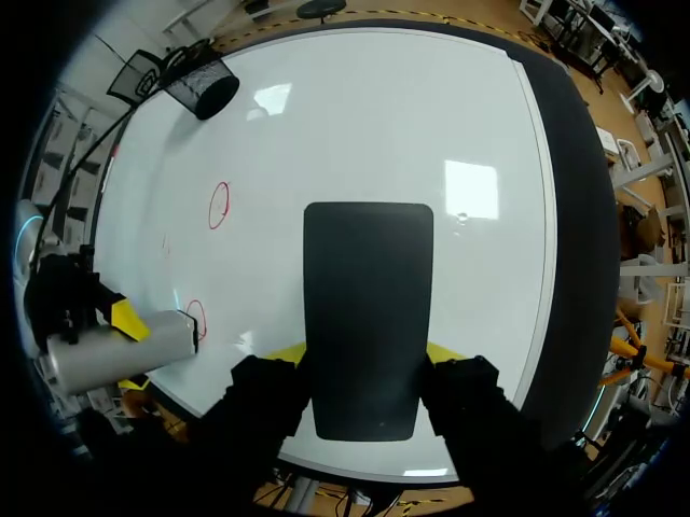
Query: Range to the eraser at (367, 313), in centimeters?
Result: 8.4 cm.
Query: Compute the depth of the spot at pixel (187, 307) in camera coordinates. Answer in centimeters.
Result: 20.7 cm.
Query: Need the farther of the spot at pixel (424, 254) and the spot at pixel (496, 349) from the camera.
Result: The spot at pixel (496, 349).
Query: Along the viewing direction, how far away is the spot at pixel (447, 116), in centimeters?
Result: 18.0 cm.
Query: Would you say the spot at pixel (428, 197) lies more than 9 cm from where the camera is? Yes or no?
Result: Yes.
Query: Checking: how far is the spot at pixel (266, 166) from my camera right now, in centimeters?
Result: 20.0 cm.
